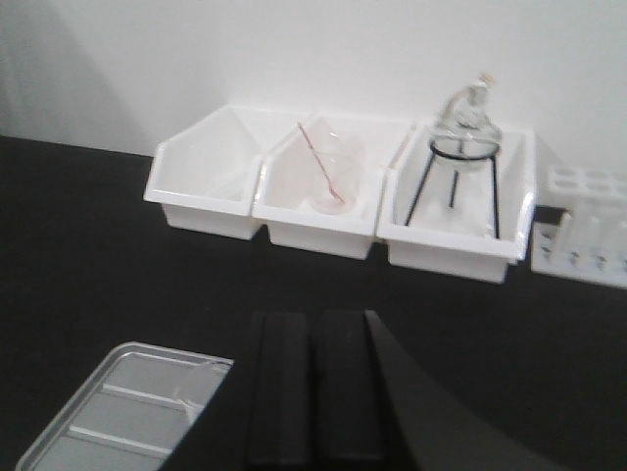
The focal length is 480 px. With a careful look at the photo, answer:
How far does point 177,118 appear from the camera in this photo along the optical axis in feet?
2.828

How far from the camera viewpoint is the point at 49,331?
20.31 inches

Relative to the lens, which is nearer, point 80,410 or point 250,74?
point 80,410

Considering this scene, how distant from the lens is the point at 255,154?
32.15 inches

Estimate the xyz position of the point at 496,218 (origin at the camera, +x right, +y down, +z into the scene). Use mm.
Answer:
(223, -2, 594)

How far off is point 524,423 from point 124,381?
1.153 ft

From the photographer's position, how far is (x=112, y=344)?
1.619 feet

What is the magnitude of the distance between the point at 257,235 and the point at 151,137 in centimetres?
37.4

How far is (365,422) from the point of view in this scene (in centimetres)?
8.0

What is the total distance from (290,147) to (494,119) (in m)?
0.289

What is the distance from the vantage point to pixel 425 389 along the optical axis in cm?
8.2

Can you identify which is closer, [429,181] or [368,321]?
[368,321]

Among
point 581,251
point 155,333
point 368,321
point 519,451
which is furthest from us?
point 581,251

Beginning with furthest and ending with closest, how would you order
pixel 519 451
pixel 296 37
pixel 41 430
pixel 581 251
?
1. pixel 296 37
2. pixel 581 251
3. pixel 41 430
4. pixel 519 451

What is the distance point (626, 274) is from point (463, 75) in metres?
0.319

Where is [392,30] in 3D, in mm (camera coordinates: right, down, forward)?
(107, -259, 665)

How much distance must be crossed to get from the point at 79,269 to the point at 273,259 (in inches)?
9.58

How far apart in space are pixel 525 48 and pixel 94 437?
0.639 m

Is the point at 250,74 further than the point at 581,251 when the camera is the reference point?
Yes

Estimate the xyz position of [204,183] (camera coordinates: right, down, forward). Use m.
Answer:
(-0.168, -0.057, 0.739)

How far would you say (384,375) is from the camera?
85 millimetres

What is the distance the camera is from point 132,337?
0.502m

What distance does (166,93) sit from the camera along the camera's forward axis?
0.846m
